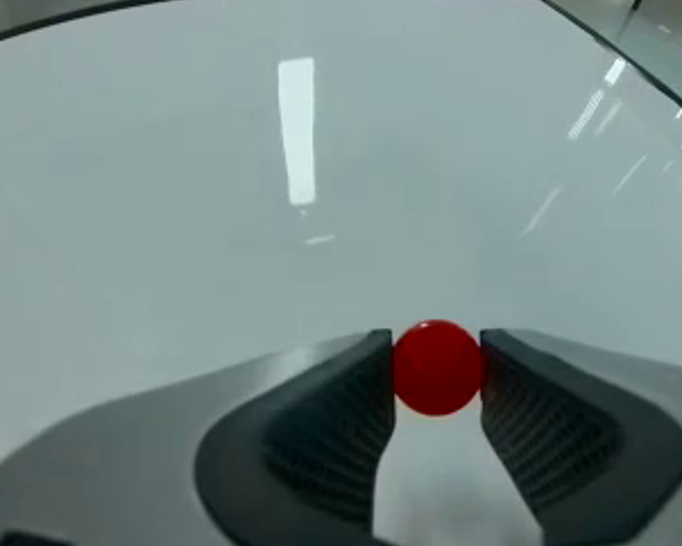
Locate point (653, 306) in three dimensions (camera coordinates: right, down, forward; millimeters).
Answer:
(176, 33, 153)

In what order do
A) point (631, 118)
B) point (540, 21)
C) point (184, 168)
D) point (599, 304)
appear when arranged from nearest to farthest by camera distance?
1. point (599, 304)
2. point (184, 168)
3. point (631, 118)
4. point (540, 21)

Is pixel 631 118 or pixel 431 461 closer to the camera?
pixel 431 461

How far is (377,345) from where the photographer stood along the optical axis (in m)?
0.10

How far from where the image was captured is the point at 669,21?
3.577 feet

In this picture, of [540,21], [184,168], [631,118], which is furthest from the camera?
[540,21]

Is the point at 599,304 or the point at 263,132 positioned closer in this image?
the point at 599,304

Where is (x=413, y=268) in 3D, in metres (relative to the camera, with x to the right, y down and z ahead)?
(0.036, -0.002, 0.172)

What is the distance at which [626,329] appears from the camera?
0.489ft

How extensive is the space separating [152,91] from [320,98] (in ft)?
0.43

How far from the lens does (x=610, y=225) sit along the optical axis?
179 millimetres

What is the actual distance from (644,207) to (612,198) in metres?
0.03

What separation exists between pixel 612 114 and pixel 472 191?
0.679 ft

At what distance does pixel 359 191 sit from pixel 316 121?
2.68 inches

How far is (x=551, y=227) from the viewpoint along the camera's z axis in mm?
180

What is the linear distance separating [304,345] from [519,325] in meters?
0.10

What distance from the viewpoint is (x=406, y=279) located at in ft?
0.56

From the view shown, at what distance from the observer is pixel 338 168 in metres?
0.20

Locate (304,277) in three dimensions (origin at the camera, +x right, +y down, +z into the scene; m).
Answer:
(-0.017, 0.002, 0.171)

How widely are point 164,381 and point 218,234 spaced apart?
0.243ft

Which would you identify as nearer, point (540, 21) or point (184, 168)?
point (184, 168)

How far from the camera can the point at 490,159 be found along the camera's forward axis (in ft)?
0.68

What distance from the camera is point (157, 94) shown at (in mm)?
234
